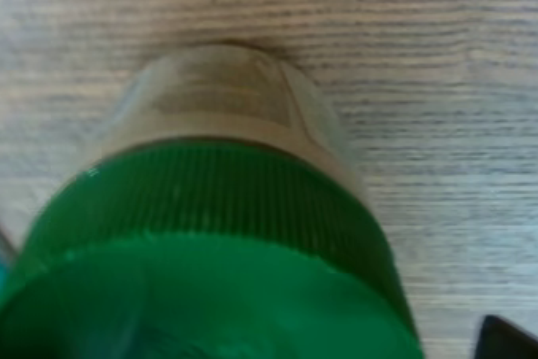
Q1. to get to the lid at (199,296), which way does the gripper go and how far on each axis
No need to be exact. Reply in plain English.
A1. To land the fingertips on the lid at (199,296), translate the gripper 1 cm to the left, 3 cm up and 2 cm back.

